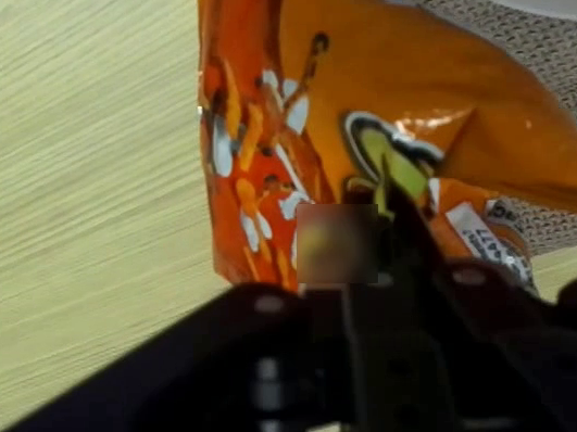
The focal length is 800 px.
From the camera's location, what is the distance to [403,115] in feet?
0.49

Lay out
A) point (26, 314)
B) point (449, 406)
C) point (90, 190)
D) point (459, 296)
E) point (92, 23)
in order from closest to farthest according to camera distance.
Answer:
point (449, 406), point (459, 296), point (92, 23), point (90, 190), point (26, 314)

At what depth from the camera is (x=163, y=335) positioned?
115mm

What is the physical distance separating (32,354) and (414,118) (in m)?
0.46

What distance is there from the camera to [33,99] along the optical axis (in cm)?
39.6

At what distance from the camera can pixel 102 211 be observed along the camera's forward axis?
44.8 cm

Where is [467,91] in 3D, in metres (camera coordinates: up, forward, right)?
(0.023, 0.147, 0.032)

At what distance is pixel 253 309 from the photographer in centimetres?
12.0

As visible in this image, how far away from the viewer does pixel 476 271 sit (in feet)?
0.44

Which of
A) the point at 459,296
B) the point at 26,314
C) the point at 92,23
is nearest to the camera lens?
the point at 459,296

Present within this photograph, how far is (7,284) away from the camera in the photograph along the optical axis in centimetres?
49.8

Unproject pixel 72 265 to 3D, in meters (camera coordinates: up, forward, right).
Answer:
(-0.030, 0.482, -0.133)

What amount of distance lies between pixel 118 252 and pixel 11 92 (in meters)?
0.12

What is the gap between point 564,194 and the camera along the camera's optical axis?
14.4cm

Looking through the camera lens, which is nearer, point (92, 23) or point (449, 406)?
point (449, 406)

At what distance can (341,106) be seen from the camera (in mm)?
157

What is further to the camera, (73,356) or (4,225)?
(73,356)

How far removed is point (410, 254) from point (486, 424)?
43mm

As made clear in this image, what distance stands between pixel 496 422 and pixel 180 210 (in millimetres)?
352

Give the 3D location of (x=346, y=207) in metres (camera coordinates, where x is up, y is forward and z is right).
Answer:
(0.002, 0.157, 0.011)

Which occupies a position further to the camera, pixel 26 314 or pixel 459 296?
pixel 26 314
